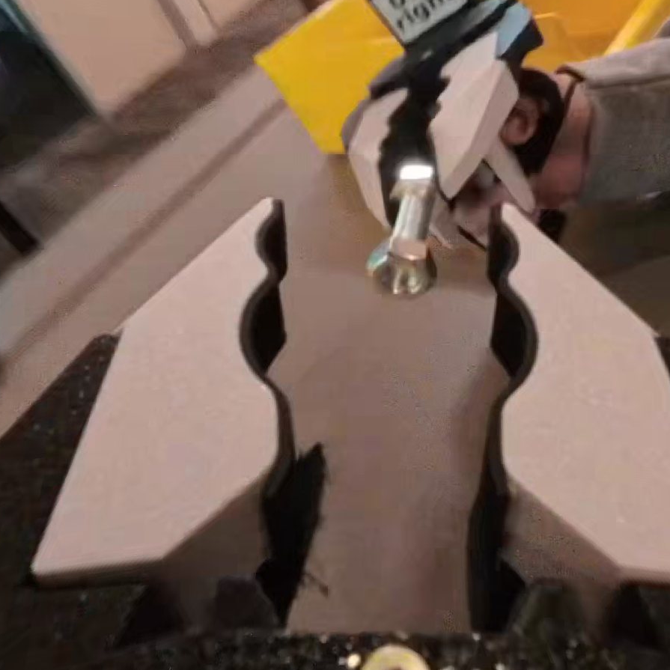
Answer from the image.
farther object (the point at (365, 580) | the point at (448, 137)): The point at (365, 580)
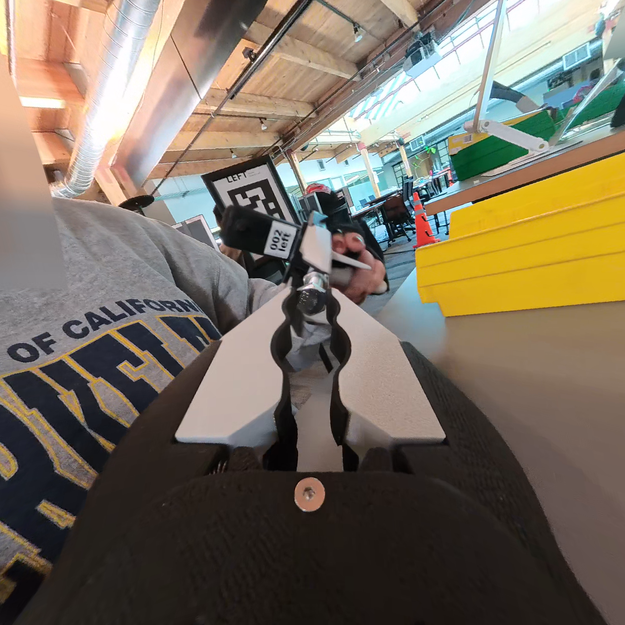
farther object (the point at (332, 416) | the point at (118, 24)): The point at (118, 24)
